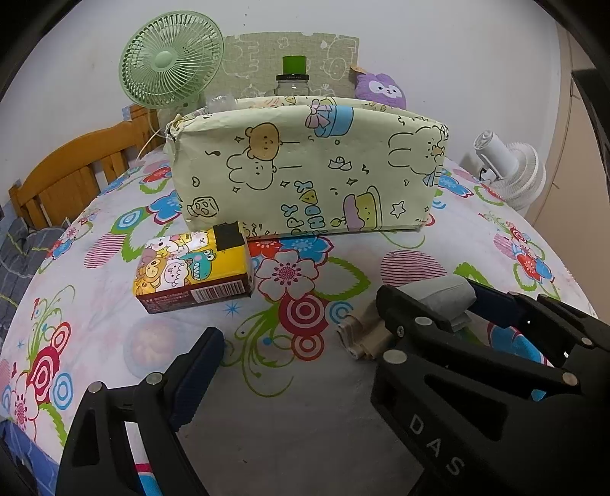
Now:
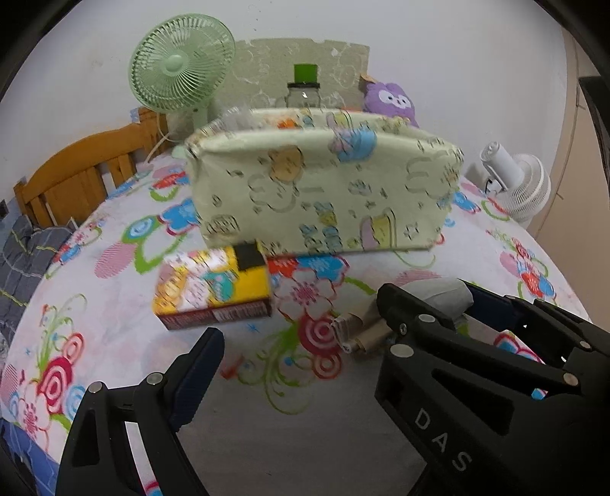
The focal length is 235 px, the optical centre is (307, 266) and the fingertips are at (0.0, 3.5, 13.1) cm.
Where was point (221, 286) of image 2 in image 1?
[199, 265]
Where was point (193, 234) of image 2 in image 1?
[178, 221]
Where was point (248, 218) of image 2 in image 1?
[228, 199]
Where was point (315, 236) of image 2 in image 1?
[297, 215]
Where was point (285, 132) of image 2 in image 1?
[261, 110]
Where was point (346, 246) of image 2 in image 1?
[330, 226]
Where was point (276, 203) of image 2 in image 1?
[255, 182]
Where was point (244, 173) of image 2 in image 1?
[221, 152]
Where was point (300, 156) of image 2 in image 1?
[277, 132]
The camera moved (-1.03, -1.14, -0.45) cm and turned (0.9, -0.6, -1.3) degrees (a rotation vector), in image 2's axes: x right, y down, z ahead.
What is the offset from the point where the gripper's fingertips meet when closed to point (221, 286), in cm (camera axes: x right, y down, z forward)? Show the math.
In image 1: (199, 265)
Lens distortion: small
Without the rotation = (199, 265) rotated by (-0.9, 0.6, 1.3) degrees = (202, 266)
Shift in y = 266 − 286 = -20 px
Pixels from centre = 266 − 266 = 0 px
Depth = (focal length × move down − pixels from centre × move ahead) ÷ shift = (235 × (-1.14) − 0 × (-0.45)) ÷ (-20) = (-267.9 − 0) ÷ (-20) = -267.9 ÷ (-20) = 13.4 cm
Right of the camera ≈ -5.2 cm
Down from the camera ≈ 1.2 cm
From the fingertips = (right, down, depth) − fingertips = (-5.2, 1.2, 13.4) − (0.0, 3.5, 13.1) = (-5.2, -2.3, 0.3) cm
Between the fingers? no
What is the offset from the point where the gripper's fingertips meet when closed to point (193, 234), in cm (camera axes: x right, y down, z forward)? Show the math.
In image 1: (178, 221)
Lens distortion: too large to triangulate
Estimated depth ≈ 20.7 cm
Right of the camera ≈ -11.1 cm
Down from the camera ≈ -3.1 cm
From the fingertips = (right, down, depth) − fingertips = (-11.1, -3.1, 20.7) − (0.0, 3.5, 13.1) = (-11.1, -6.6, 7.6) cm
Between the fingers? no
